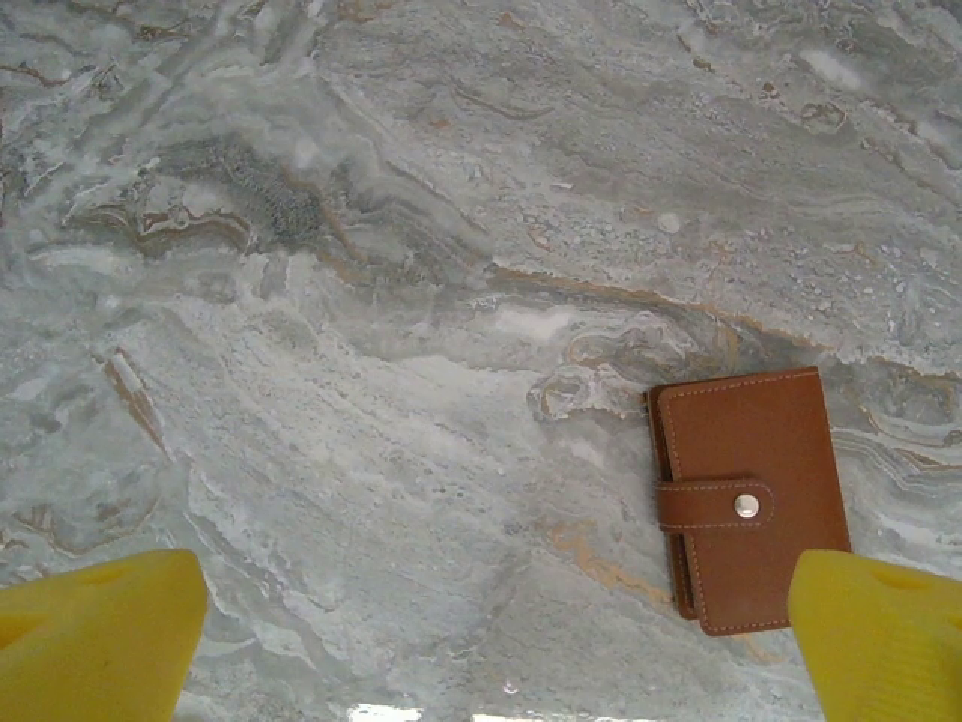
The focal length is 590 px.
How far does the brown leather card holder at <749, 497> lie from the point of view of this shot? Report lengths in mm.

Approximately 242 millimetres

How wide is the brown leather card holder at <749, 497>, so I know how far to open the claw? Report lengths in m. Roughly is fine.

Approximately 0.08 metres

